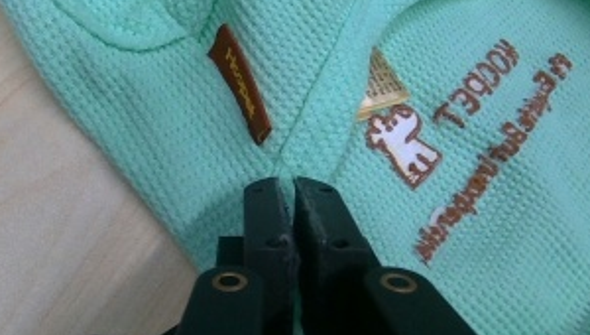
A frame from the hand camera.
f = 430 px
depth from camera for pixel column 176, row 215
Roughly is fine.
=> 0.09 m from the camera.
Identify the one closer to the camera: the green garment seen at column 471, row 77 or the brown label seen at column 242, row 85.
=> The nearer one is the brown label.
Determine the distance from the green garment seen at column 471, row 77 to the brown label seen at column 242, row 85. Roughly is fine.
=> Around 0.07 m.
Depth estimate for pixel column 248, row 79, please. Roughly is fine.
=> Roughly 0.10 m from the viewpoint.
I want to know how far pixel column 315, row 203 is from the camera. Roughly is fine.
=> Somewhere near 0.09 m.
Estimate the real-world distance between pixel column 58, row 95 and pixel column 315, row 203. Roughly is fine.
=> Somewhere around 0.07 m.
Tell me how far into the scene pixel column 58, row 95 sits, measured from the camera. Roughly is fine.
=> About 0.10 m.
